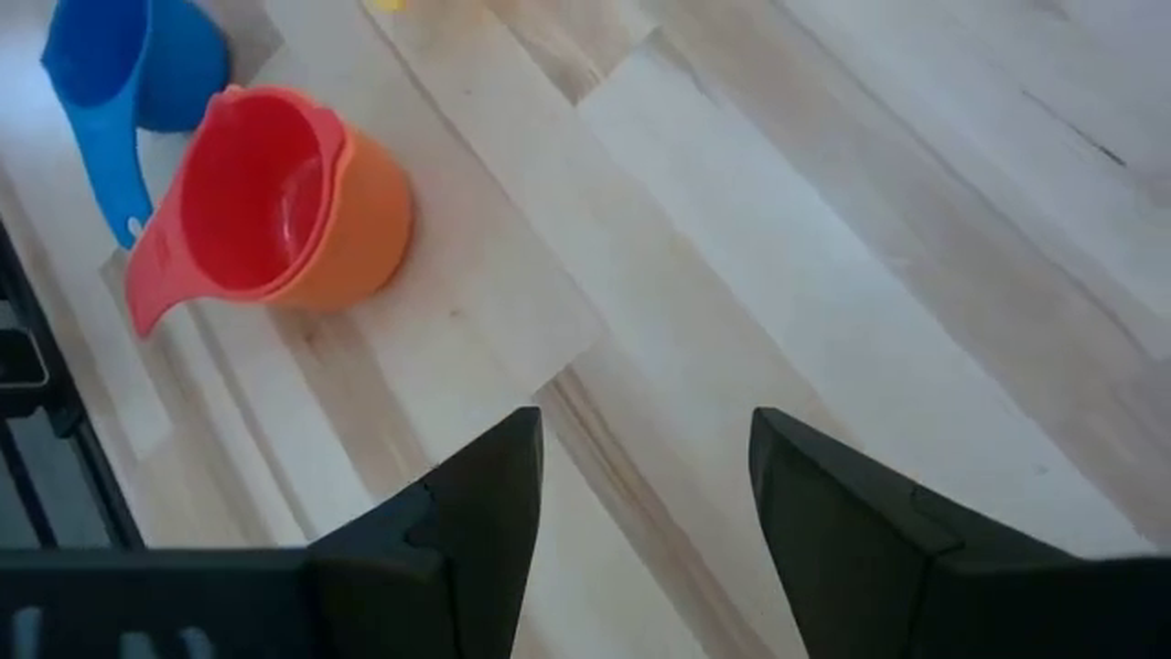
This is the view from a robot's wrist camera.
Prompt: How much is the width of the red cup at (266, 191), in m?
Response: 0.10 metres

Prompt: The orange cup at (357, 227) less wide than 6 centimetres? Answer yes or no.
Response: no

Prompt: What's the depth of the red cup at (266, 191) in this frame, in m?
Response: 0.27 metres

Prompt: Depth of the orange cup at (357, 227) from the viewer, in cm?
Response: 23 centimetres

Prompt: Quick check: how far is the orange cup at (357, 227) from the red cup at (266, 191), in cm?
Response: 7 centimetres

